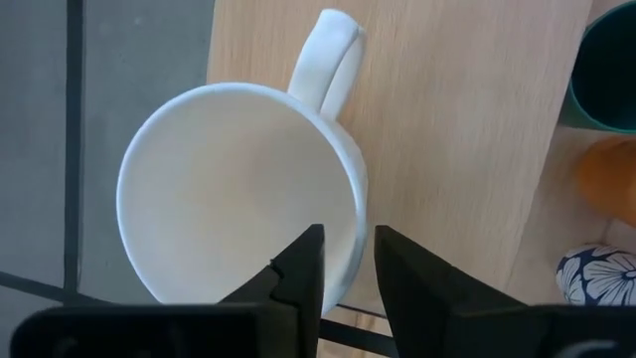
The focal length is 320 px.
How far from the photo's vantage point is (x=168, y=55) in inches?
38.60

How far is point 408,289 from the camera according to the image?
7.5 centimetres

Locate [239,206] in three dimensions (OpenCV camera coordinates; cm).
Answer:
(-3.9, 1.1, 15.4)

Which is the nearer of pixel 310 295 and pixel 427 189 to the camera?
pixel 310 295

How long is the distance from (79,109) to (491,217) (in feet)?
4.29

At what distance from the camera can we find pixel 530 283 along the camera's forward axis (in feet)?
1.04

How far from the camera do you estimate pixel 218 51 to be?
20.3cm

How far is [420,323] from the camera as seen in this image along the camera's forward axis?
0.228 feet

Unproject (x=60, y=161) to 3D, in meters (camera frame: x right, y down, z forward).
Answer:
(-0.917, -0.075, 1.118)

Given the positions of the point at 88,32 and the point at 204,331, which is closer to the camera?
the point at 204,331

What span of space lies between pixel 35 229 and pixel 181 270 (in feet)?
4.77

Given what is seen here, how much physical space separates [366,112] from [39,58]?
139.6cm

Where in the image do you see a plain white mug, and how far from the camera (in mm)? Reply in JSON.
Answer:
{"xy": [229, 189], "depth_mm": 149}

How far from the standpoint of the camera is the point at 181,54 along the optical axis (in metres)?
0.97

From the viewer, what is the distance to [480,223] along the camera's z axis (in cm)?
18.3

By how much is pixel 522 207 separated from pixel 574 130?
0.580 feet

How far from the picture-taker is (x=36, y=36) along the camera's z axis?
1084 millimetres

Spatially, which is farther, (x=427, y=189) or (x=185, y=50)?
(x=185, y=50)
